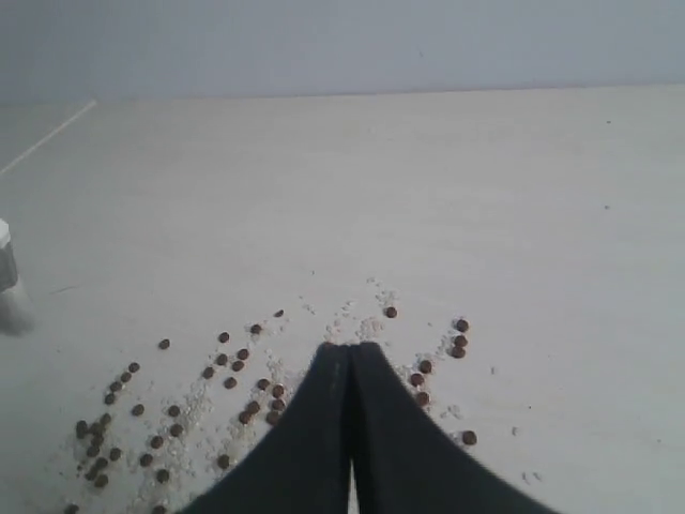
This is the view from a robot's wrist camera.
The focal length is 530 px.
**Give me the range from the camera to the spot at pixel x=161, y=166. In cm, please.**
65.1cm

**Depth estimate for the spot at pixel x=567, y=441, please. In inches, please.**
10.7in

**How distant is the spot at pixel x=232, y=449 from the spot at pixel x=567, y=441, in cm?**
19.1cm

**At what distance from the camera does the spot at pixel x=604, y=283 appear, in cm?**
33.8cm

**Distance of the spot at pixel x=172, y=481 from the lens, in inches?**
12.7in

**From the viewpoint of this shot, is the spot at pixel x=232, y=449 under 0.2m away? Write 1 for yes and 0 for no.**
0

